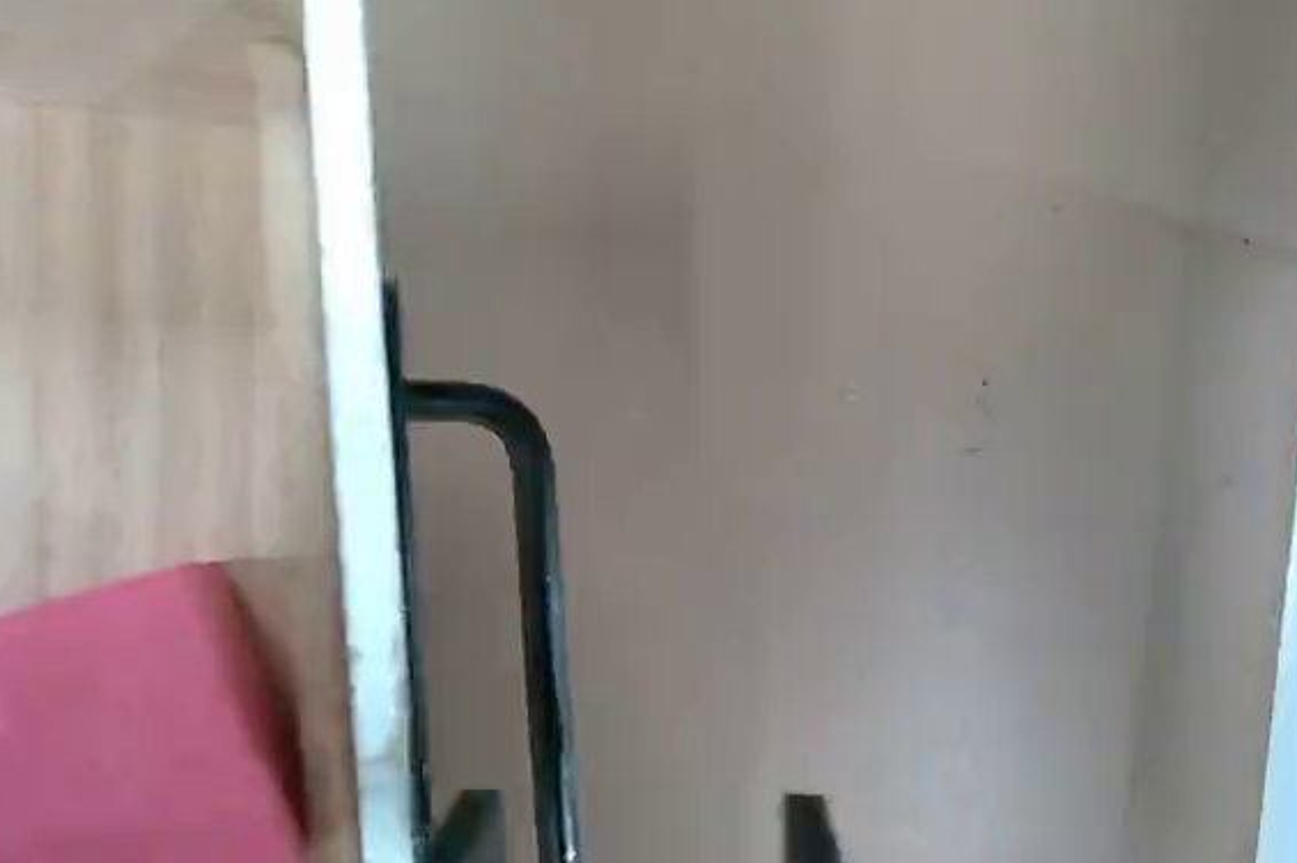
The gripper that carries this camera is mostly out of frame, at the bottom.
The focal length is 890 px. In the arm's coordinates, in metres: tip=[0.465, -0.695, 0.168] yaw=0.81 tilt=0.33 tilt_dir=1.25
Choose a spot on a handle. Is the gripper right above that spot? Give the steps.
Handle: at (545, 669)
Where the gripper would land: (536, 694)
Error right in the image ≈ -0.011 m
Error up in the image ≈ 0.023 m
Image right, in the arm's axes = (cos(yaw), sin(yaw)) = (cos(0.81), sin(0.81)) = (0.689, 0.724)
Image up, in the arm's axes = (-sin(yaw), cos(yaw)) = (-0.724, 0.689)
Move = error right × image right + error up × image up = -0.011 × (0.689, 0.724) + 0.023 × (-0.724, 0.689) = (-0.024, 0.008) m
Target = tip + move = (0.465, -0.695) + (-0.024, 0.008) = (0.441, -0.687) m
Distance to move = √((-0.024)² + 0.008²) = 0.025 m
Lined up (within 0.02 m)? 0.025 ≥ 0.02, so no
